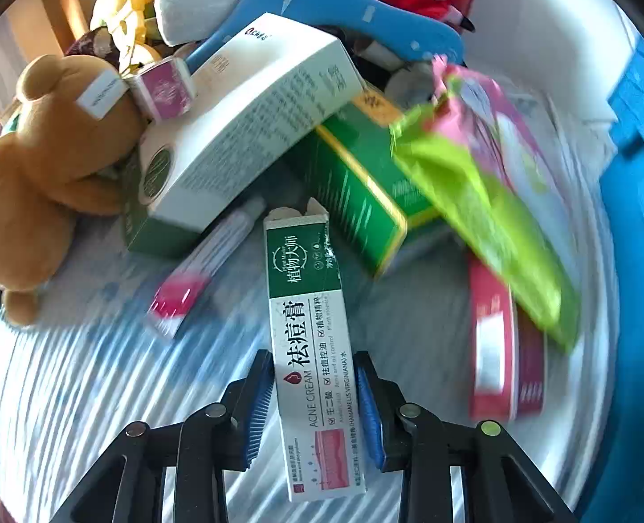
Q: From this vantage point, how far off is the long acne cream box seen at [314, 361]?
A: About 10.9 cm from the camera.
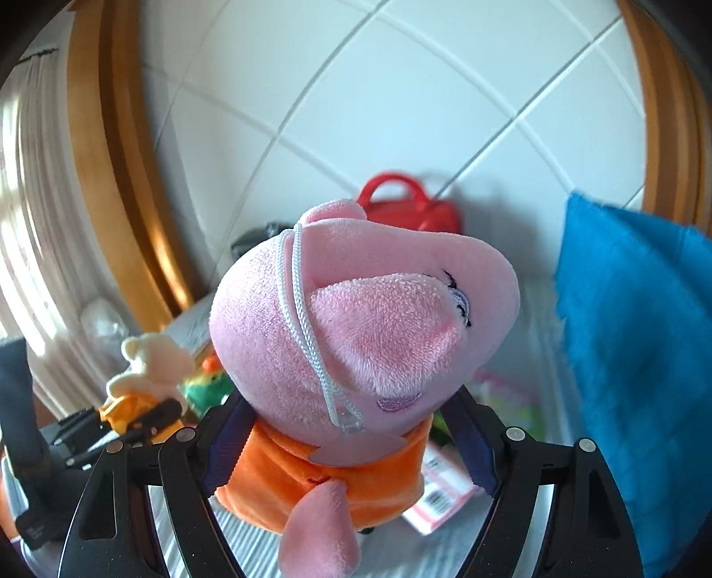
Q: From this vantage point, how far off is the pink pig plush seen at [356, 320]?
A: About 6.9 cm from the camera.
